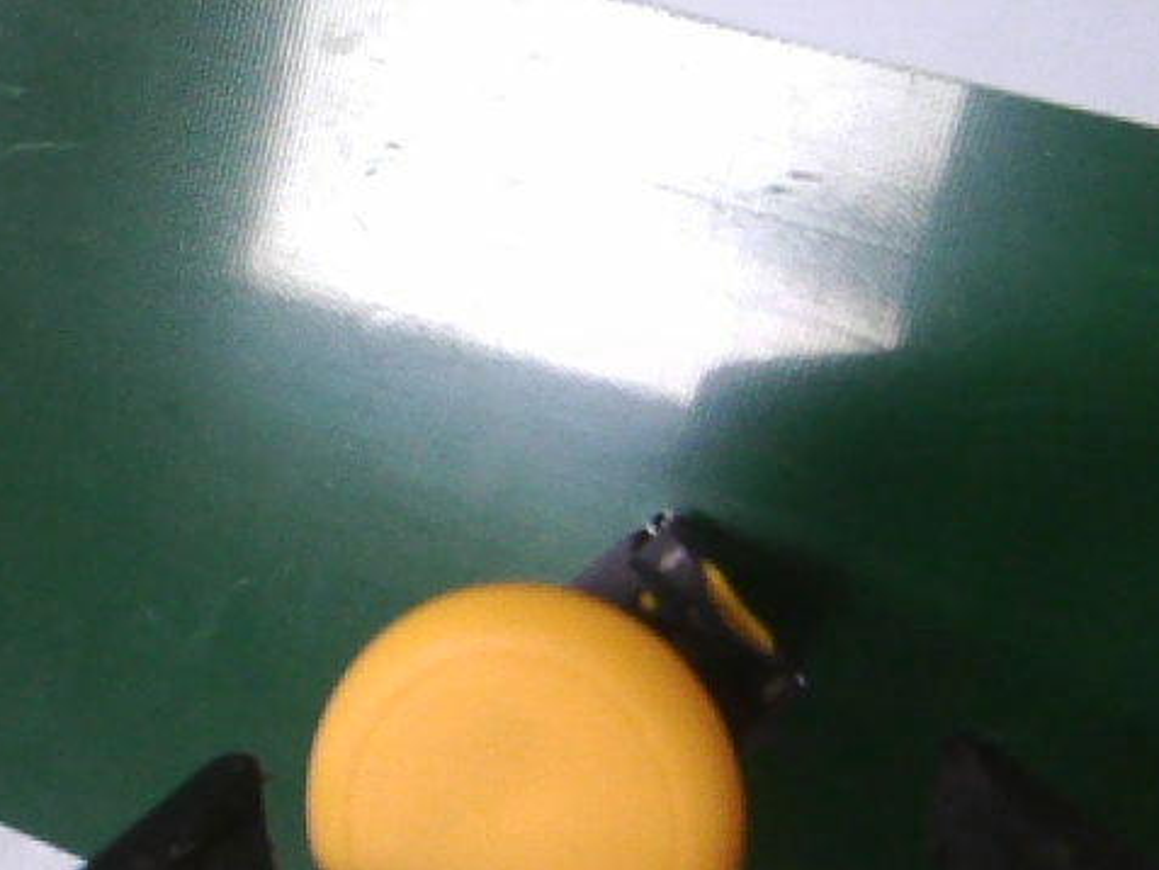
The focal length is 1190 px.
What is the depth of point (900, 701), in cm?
16.6
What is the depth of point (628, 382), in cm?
17.1
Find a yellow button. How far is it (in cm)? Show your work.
Position in the image: (523, 791)
Edge pixels: (309, 812), (742, 812)
Apparent size = 742 - 309 = 433 px
Real size ≈ 3.7 cm
Distance = focal length × real size / apparent size = 1190 × 3.7 / 433 = 10.2 cm
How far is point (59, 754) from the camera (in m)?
0.190
